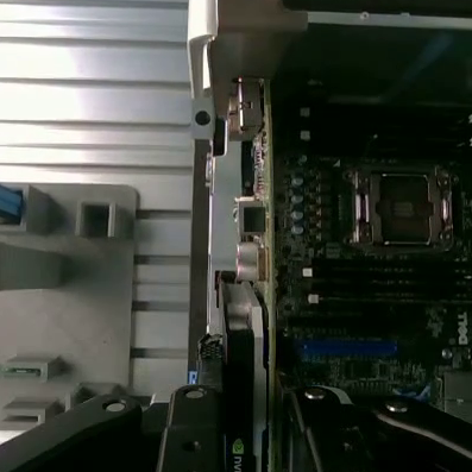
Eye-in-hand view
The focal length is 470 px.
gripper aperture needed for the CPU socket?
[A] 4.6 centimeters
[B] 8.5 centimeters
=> [B] 8.5 centimeters
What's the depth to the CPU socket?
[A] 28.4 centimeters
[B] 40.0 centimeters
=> [B] 40.0 centimeters
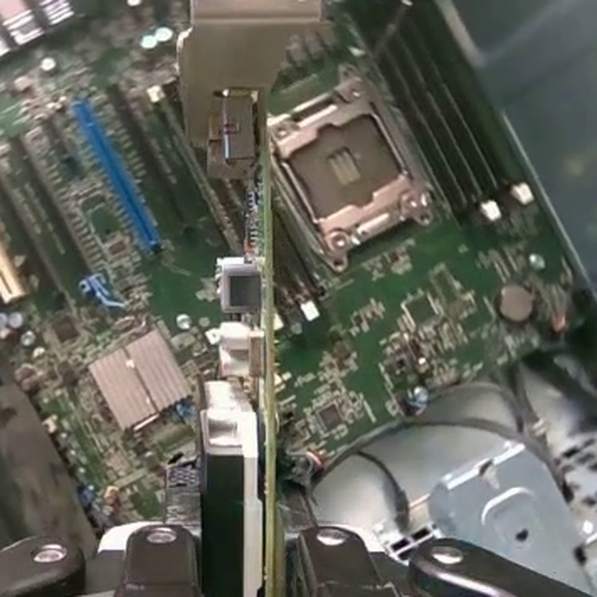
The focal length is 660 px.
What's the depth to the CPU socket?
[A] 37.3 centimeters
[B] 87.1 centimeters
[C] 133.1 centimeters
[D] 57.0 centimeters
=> [A] 37.3 centimeters
